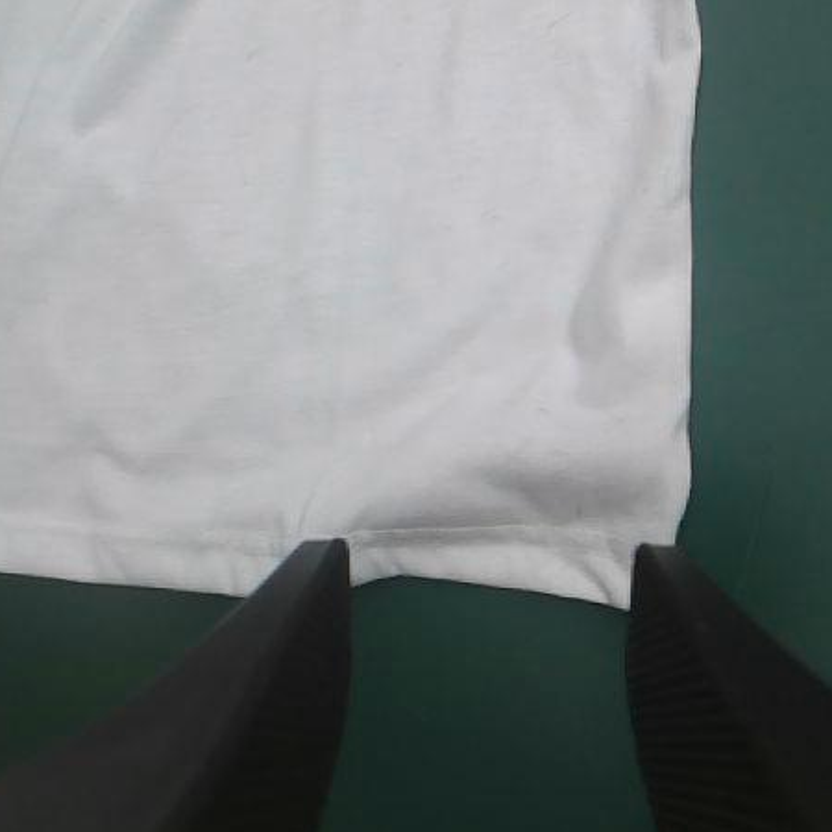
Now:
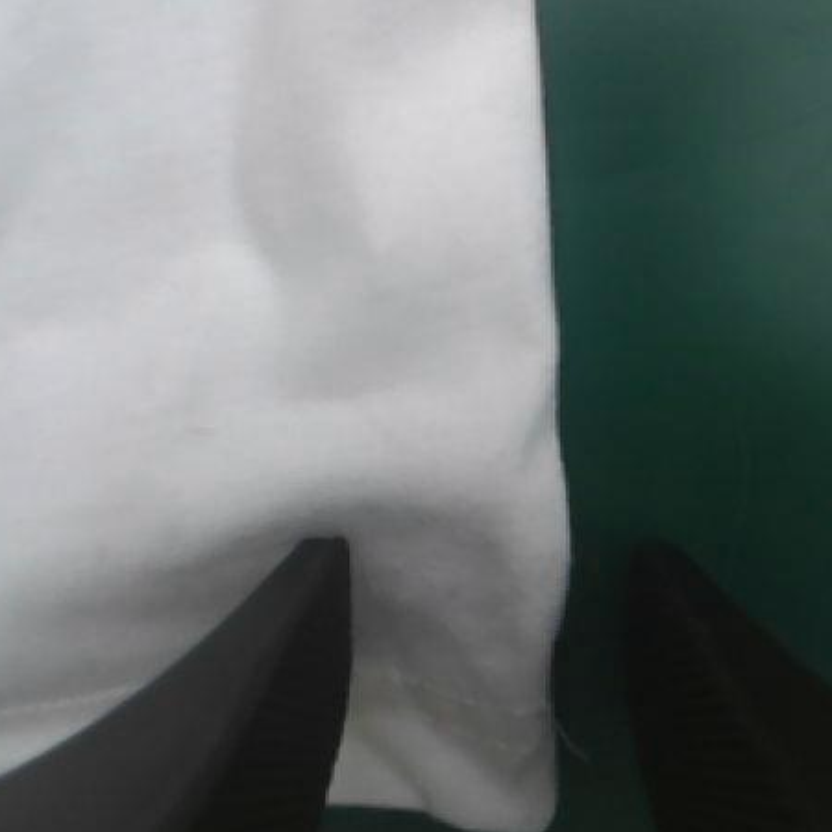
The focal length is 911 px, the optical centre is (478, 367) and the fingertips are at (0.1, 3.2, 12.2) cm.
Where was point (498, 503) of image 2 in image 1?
[661, 453]
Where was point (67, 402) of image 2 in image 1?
[488, 400]
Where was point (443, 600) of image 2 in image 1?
[632, 499]
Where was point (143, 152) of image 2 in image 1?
[535, 311]
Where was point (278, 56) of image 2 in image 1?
[596, 281]
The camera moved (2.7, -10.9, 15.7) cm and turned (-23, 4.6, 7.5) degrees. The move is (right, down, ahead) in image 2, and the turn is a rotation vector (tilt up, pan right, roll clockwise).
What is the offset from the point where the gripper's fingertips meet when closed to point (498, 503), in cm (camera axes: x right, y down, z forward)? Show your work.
Same point in image 1: (661, 453)
Lens distortion: small
Without the rotation = (661, 453) rotated by (23, -4.6, -7.5) degrees = (577, 59)
Disparity in y = 59 - 503 = -444 px
Pixels from centre = 59 - 367 = -308 px
Depth = (focal length * move down - pixels from centre * move ahead) / disparity = (911 * (-10.9) - (-308) * 15.7) / (-444) = (-9929.9 - (-4835.6)) / (-444) = -5094.3 / (-444) = 11.5 cm
Right of the camera = (x - centre x) * depth / focal length = (498 - 478) * 11.5 / 911 = 0.3 cm
Down from the camera = (y - centre y) * depth / focal length = (503 - 367) * 11.5 / 911 = 1.7 cm
Offset = (right, down, depth) - fingertips = (0.3, 1.7, 11.5) - (0.1, 3.2, 12.2) = (0.2, -1.5, -0.7) cm
Between the fingers? maybe
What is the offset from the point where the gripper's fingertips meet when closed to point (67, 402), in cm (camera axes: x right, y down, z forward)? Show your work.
Same point in image 1: (488, 400)
Lens distortion: small
Without the rotation = (488, 400) rotated by (23, -4.6, -7.5) degrees = (391, 23)
Disparity in y = 23 - 402 = -379 px
Pixels from centre = 23 - 367 = -344 px
Depth = (focal length * move down - pixels from centre * move ahead) / disparity = (911 * (-10.9) - (-344) * 15.7) / (-379) = (-9929.9 - (-5400.8)) / (-379) = -4529.1 / (-379) = 12.0 cm
Right of the camera = (x - centre x) * depth / focal length = (67 - 478) * 12.0 / 911 = -5.4 cm
Down from the camera = (y - centre y) * depth / focal length = (402 - 367) * 12.0 / 911 = 0.5 cm
Offset = (right, down, depth) - fingertips = (-5.4, 0.5, 12.0) - (0.1, 3.2, 12.2) = (-5.5, -2.7, -0.2) cm
Between the fingers? no
